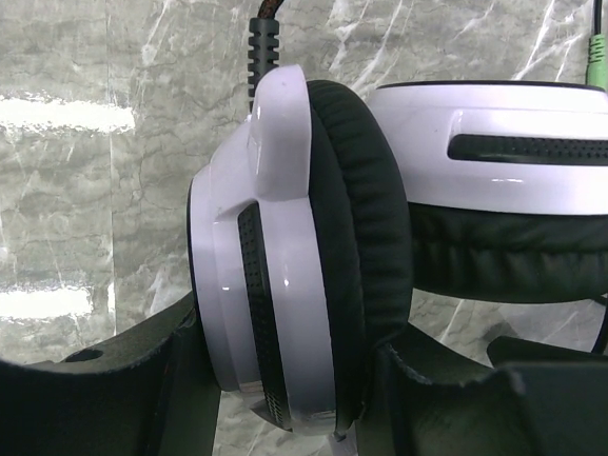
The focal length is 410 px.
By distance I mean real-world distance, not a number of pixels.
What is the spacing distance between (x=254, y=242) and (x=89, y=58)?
0.11 metres

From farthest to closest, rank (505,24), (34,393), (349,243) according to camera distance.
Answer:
(505,24) > (349,243) > (34,393)

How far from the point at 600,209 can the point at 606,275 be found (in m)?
0.02

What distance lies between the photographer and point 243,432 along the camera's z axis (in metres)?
0.19

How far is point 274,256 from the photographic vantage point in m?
0.09

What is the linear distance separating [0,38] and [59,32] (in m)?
0.02

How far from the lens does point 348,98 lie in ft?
0.32

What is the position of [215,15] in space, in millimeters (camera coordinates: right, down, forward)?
(-34, -81, 159)

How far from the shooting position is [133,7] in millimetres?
150

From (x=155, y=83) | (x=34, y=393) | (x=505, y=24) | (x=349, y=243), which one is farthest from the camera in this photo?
(x=505, y=24)

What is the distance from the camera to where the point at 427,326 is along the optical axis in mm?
214

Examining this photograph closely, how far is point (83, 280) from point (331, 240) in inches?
4.72

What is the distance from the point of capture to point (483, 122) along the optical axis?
3.77 inches

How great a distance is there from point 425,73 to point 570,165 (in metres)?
0.11

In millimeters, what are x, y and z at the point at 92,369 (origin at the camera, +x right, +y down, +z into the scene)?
(-32, 22, 62)

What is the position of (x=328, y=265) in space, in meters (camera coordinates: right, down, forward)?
(0.005, 0.008, 0.085)

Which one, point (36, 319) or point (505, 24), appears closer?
point (36, 319)

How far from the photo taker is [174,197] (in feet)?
0.54

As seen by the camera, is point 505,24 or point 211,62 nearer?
point 211,62

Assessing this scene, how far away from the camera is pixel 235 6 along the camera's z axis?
0.16m

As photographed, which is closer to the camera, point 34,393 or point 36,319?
point 34,393

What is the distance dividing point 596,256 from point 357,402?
0.212 feet

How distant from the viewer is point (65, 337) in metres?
0.16
